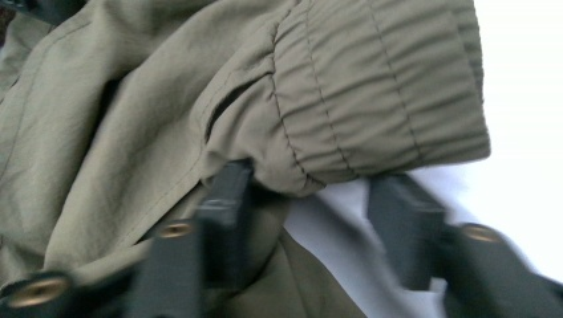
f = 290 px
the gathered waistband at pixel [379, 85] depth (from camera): 0.07m
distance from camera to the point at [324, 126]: 0.08m
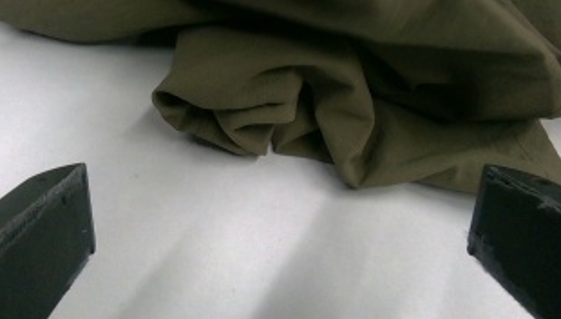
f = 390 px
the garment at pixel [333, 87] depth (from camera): 0.15m
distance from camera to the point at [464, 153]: 0.18m
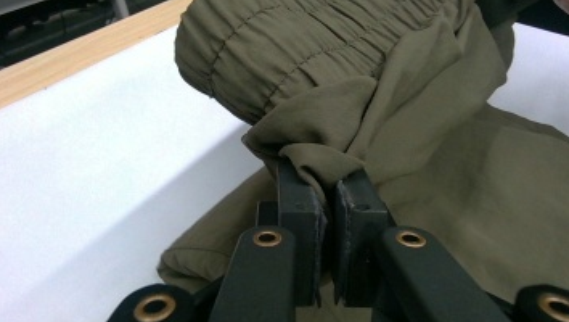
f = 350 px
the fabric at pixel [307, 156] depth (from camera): 0.10m
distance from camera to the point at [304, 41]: 0.13m
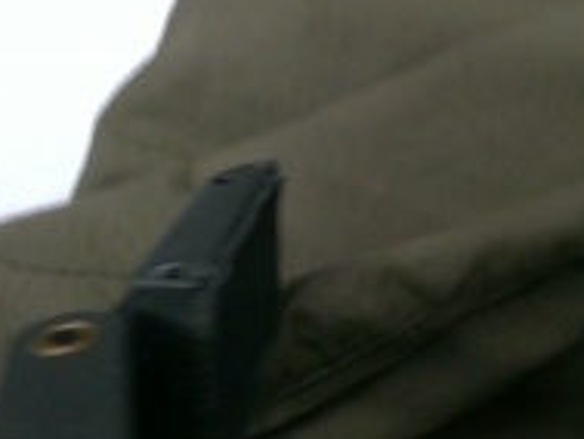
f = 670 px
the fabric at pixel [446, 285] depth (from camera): 0.13m
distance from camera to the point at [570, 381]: 0.13m
